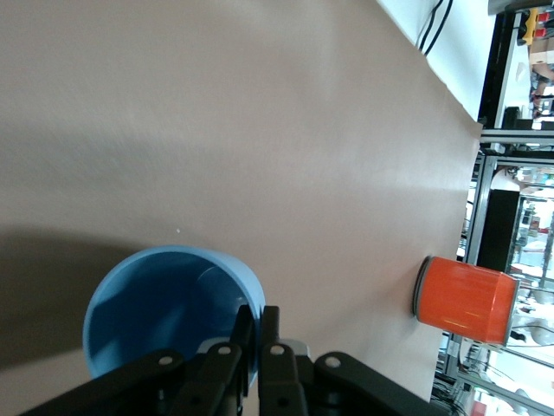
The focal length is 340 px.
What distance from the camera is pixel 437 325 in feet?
2.655

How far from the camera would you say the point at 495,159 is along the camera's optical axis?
1.550 meters

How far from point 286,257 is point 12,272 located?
0.246 metres

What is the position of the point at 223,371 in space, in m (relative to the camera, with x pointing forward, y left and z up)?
(0.104, 0.017, -0.049)

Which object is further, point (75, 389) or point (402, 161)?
point (402, 161)

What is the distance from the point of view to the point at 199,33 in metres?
0.242

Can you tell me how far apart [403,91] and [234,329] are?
549 mm

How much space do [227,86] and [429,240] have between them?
745 mm

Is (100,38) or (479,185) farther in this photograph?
(479,185)

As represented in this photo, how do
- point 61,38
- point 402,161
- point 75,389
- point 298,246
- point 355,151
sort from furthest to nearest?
point 402,161 > point 355,151 > point 298,246 > point 61,38 > point 75,389

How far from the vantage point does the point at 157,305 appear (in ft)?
0.602

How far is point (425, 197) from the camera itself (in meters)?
0.765

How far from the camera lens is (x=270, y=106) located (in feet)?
1.029

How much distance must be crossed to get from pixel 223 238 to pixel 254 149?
85mm

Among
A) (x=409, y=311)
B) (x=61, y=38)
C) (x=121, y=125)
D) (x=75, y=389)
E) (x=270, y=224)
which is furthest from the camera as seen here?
(x=409, y=311)

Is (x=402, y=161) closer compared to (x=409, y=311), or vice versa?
(x=402, y=161)

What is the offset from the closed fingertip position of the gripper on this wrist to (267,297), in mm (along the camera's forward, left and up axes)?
(192, 2, -29)

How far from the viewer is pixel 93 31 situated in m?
0.188

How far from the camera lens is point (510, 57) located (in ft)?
5.041

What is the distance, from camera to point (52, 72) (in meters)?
0.176

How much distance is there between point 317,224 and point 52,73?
0.303 metres

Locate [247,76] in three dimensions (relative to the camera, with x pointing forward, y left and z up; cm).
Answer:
(28.5, 2.8, 11.5)

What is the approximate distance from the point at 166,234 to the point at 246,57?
160 mm

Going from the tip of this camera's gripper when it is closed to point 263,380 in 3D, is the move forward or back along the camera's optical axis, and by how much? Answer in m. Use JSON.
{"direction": "back", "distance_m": 0.068}

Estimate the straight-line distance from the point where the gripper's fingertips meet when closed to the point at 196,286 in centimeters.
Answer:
7.6

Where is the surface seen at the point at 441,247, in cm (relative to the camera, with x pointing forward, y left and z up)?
(97.7, -47.5, -10.4)

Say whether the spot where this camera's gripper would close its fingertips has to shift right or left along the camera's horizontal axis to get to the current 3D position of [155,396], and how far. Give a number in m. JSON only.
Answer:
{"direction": "left", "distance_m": 0.028}
